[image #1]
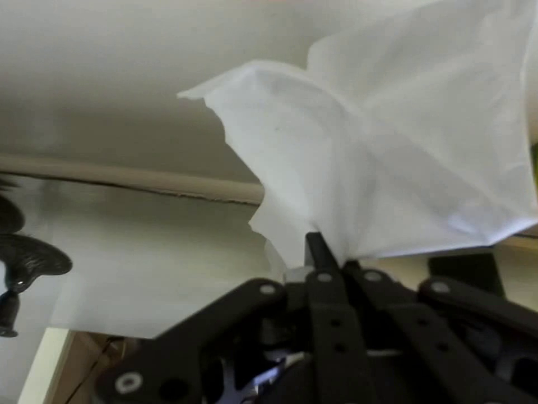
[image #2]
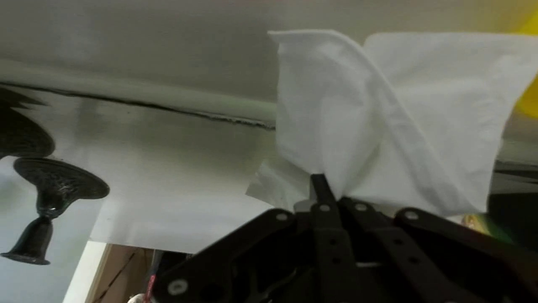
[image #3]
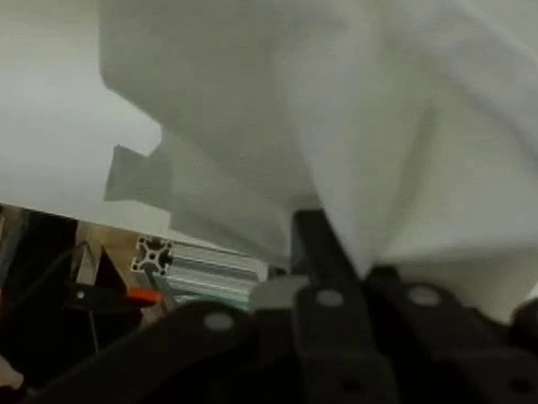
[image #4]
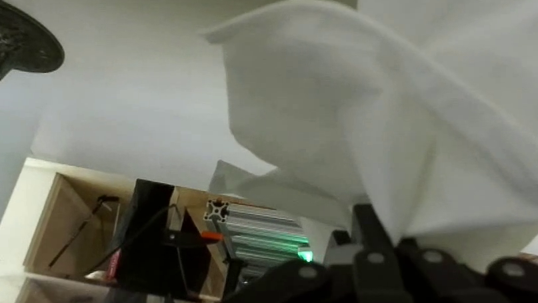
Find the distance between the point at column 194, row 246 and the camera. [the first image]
403 millimeters
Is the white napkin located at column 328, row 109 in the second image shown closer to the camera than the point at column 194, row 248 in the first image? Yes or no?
yes
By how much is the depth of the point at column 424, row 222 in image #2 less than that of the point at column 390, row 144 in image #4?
28 millimeters
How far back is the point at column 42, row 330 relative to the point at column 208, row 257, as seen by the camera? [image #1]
226 millimeters
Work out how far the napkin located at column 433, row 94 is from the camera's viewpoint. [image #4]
137 millimeters
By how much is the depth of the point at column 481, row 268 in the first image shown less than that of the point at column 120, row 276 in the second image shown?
2779 millimeters
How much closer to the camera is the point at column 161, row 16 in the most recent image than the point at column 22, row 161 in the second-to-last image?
197 millimeters
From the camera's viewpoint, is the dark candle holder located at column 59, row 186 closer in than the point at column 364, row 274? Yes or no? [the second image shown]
no
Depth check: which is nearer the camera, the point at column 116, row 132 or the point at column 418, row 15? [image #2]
the point at column 418, row 15
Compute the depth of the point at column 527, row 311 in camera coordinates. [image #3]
129 millimeters
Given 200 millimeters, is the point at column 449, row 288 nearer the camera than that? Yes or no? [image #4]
yes
